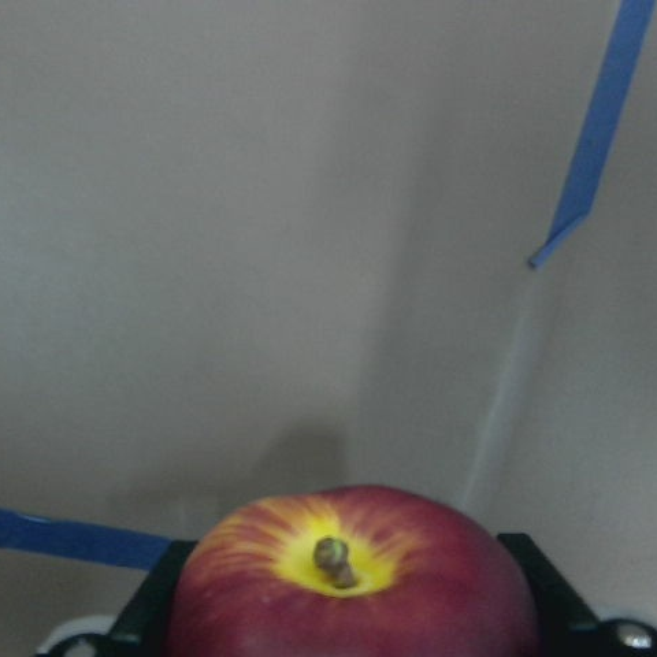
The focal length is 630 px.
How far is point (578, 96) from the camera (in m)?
0.173
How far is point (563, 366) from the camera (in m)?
0.182
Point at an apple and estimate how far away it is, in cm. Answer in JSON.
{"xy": [353, 571], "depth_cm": 12.8}
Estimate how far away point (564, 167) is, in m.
0.175
